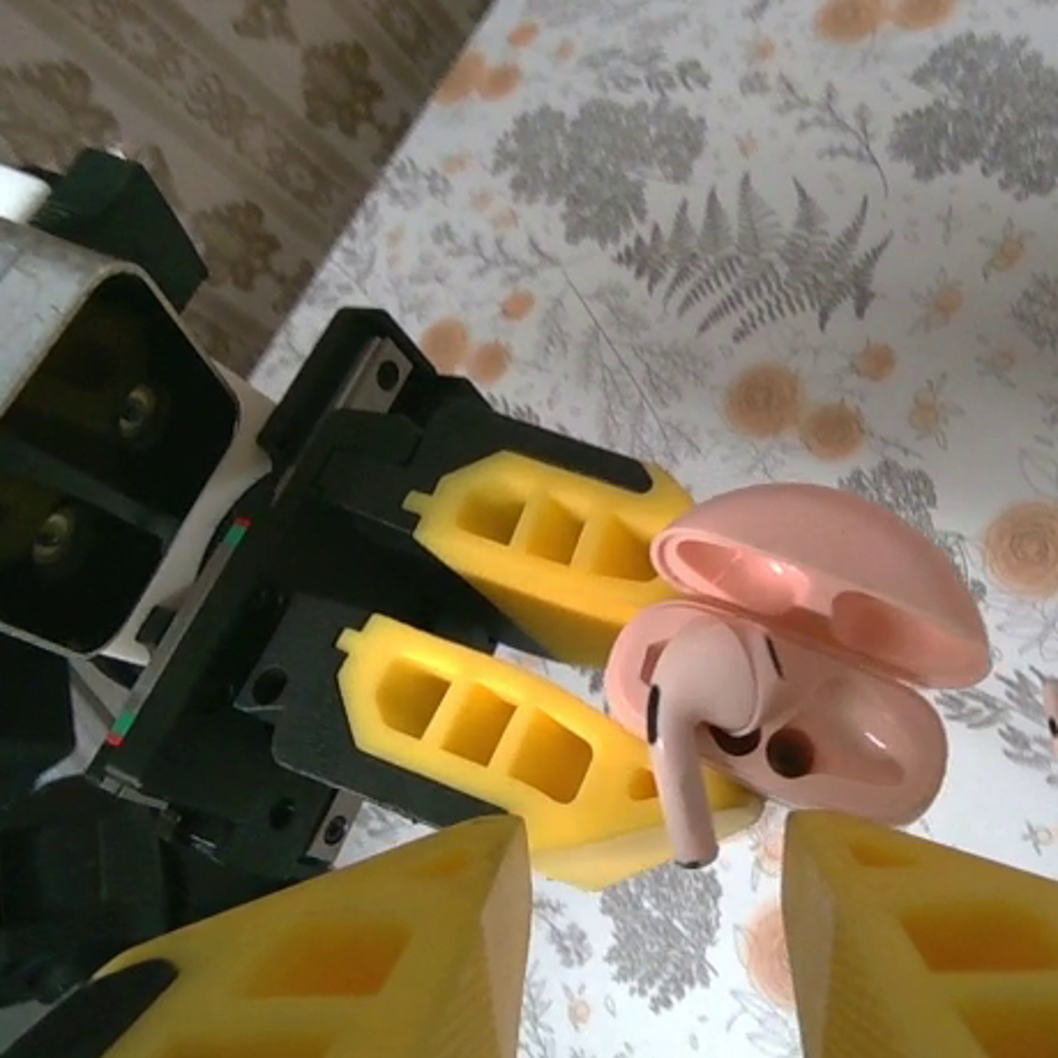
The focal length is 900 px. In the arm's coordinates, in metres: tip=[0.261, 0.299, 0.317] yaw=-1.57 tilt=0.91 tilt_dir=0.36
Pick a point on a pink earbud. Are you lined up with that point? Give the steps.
Pink earbud: pixel (718, 674)
Where the gripper would land if lowered vertically: (731, 858)
Gap right in the picture ≈ -0.001 m
Gap up in the picture ≈ 0.024 m
Picture right, in the arm's axes = (cos(yaw), sin(yaw)) = (cos(-1.57), sin(-1.57)) = (0.001, -1.000)
Picture up, in the arm's axes = (-sin(yaw), cos(yaw)) = (1.000, 0.001)
Move = gap right × picture right + gap up × picture up = -0.001 × (0.001, -1.000) + 0.024 × (1.000, 0.001) = (0.024, 0.001) m
Target = tip + move = (0.261, 0.299) + (0.024, 0.001) = (0.285, 0.300) m
Length of the move = √(0.024² + 0.001²) = 0.024 m
Lined up (within 0.02 m)? 0.024 ≥ 0.02, so no
